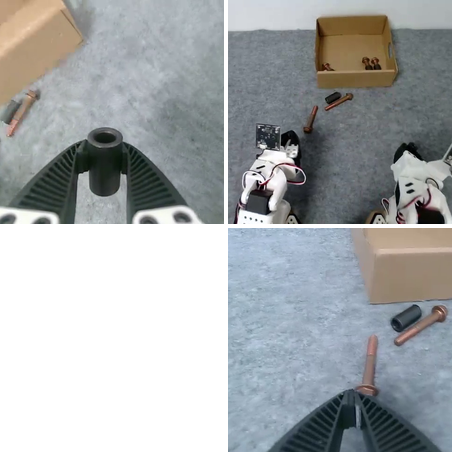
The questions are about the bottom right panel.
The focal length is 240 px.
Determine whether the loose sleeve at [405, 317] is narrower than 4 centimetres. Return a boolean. true
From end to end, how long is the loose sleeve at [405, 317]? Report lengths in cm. about 3.7 centimetres
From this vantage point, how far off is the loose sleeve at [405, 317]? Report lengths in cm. about 25.8 centimetres
